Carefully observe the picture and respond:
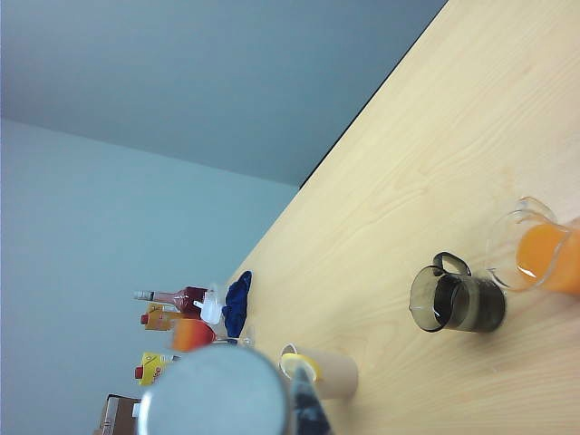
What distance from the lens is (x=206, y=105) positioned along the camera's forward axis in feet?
7.511

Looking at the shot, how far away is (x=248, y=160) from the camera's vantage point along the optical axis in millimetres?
2760

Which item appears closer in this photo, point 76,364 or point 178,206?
point 76,364

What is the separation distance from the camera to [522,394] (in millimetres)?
338

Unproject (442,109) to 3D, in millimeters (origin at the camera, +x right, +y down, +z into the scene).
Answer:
(181, -131, 507)

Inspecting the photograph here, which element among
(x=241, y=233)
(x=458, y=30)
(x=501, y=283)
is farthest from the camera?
(x=241, y=233)

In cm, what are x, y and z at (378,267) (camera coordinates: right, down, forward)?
(11.5, 7.1, 56.9)

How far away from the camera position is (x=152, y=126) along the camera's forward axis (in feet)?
8.065

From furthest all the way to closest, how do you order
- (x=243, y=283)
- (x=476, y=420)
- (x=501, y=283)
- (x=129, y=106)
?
(x=129, y=106) > (x=243, y=283) > (x=476, y=420) > (x=501, y=283)

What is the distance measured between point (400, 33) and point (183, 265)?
1.701m

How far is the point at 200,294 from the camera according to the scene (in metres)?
1.350

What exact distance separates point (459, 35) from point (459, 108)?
0.100m

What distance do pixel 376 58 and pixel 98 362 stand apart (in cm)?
203.3

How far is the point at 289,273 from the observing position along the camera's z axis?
0.888 metres

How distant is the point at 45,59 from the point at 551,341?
7.823 feet

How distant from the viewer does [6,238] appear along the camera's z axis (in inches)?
85.73

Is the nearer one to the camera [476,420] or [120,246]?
[476,420]

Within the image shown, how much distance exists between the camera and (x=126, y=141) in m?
2.595

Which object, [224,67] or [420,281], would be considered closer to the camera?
[420,281]

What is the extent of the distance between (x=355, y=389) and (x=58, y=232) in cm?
221.5

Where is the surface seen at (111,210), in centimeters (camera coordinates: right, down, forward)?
(-108.5, -3.3, 244.9)

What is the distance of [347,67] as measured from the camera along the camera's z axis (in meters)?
2.042

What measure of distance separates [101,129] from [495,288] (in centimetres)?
257.2
